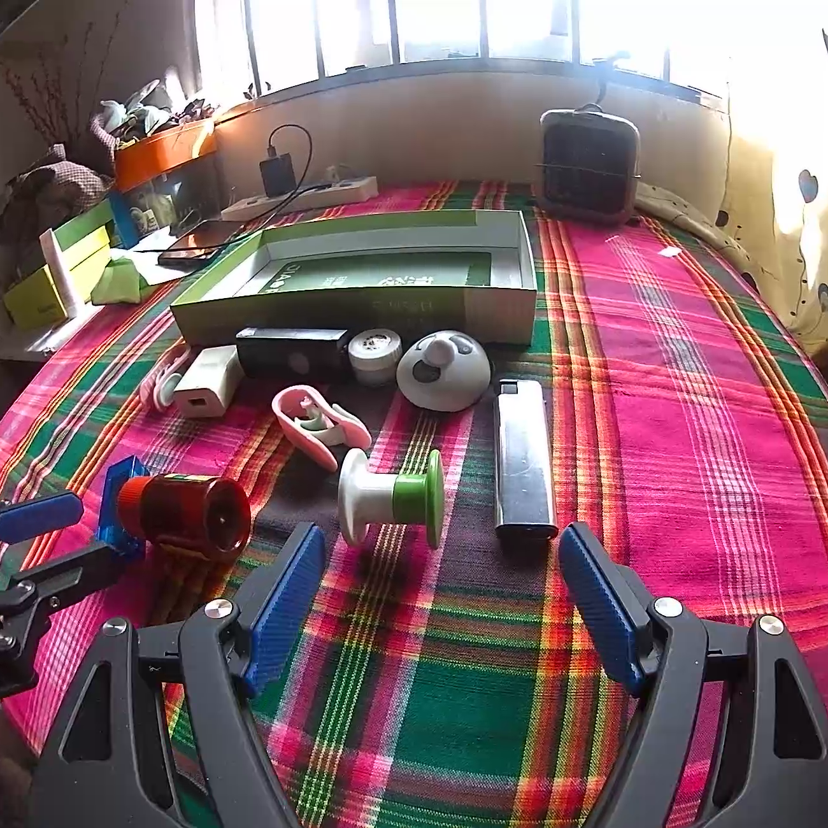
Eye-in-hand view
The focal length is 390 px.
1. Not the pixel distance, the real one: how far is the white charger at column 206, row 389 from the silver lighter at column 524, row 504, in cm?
approx 16.2 centimetres
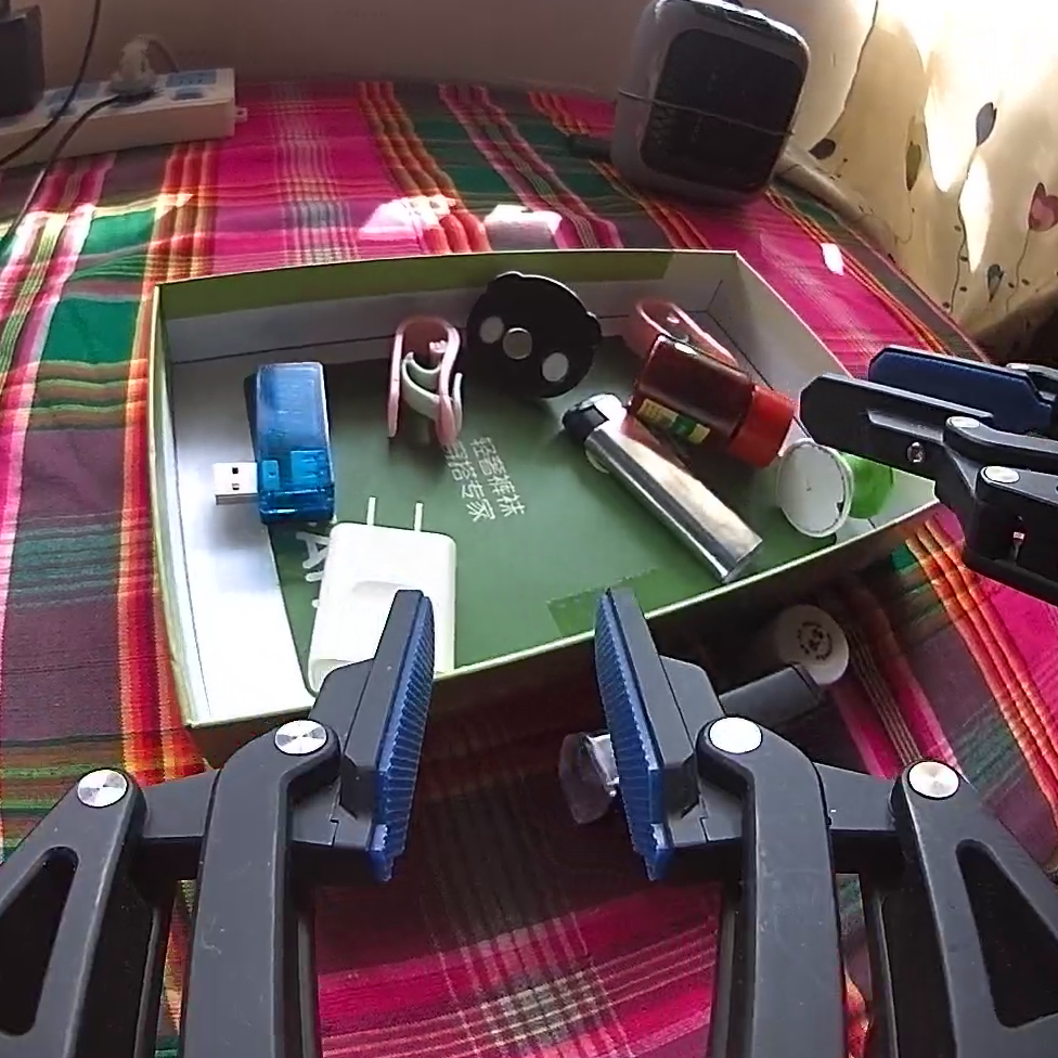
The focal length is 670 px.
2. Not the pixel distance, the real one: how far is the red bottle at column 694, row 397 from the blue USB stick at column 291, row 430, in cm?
approx 13.1 centimetres
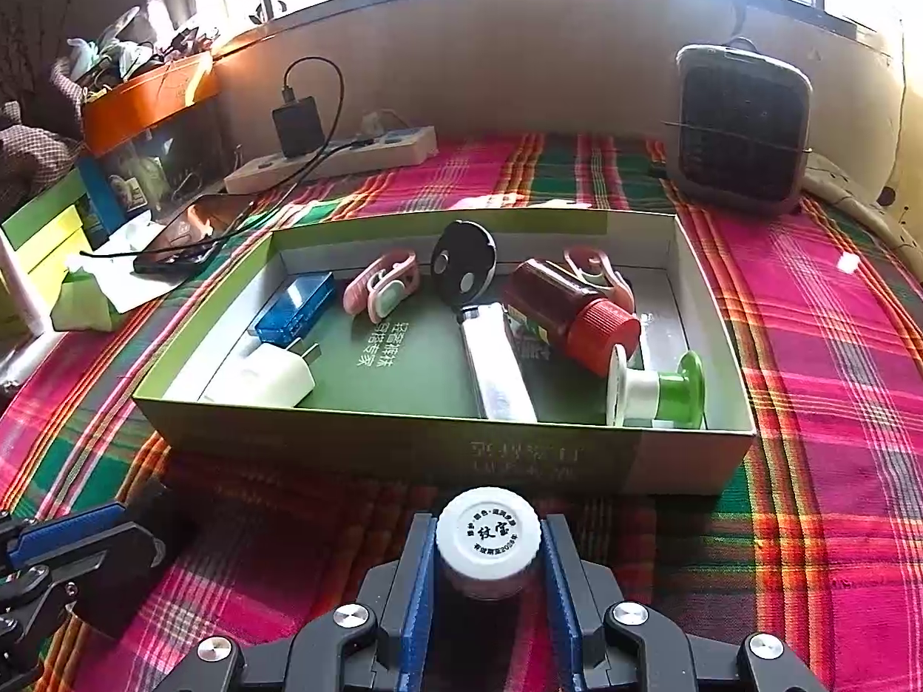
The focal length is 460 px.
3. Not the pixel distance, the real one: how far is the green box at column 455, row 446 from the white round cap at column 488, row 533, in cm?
approx 3.7 centimetres
